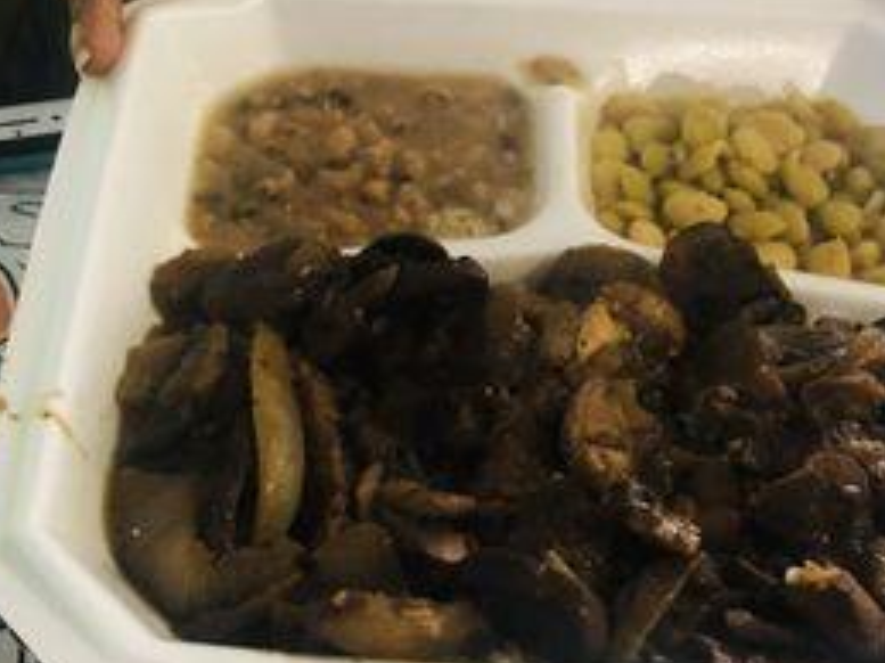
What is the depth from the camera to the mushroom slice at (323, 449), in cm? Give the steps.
Edge pixels: (311, 364), (327, 536)
True size parallel to the image plane ≈ 3.3 cm
Apparent size = √((327 − 311)² + (536 − 364)²) = 173 px
Focal length ≈ 1460 px
Distance = focal length × true size / apparent size = 1460 × 3.3 / 173 = 27.8 cm
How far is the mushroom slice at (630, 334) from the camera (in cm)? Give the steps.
Edge pixels: (575, 334), (686, 334)
True size parallel to the image plane ≈ 2.3 cm
Apparent size = 686 − 575 = 111 px
Distance = focal length × true size / apparent size = 1460 × 2.3 / 111 = 30.3 cm
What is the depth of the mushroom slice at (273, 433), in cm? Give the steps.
Edge pixels: (268, 327), (277, 540)
True size parallel to the image plane ≈ 4.0 cm
Apparent size = √((277 − 268)² + (540 − 327)²) = 213 px
Distance = focal length × true size / apparent size = 1460 × 4.0 / 213 = 27.4 cm
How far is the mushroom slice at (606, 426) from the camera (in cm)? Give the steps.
Edge pixels: (611, 377), (611, 490)
True size parallel to the image plane ≈ 2.1 cm
Apparent size = 490 − 377 = 113 px
Distance = focal length × true size / apparent size = 1460 × 2.1 / 113 = 27.1 cm
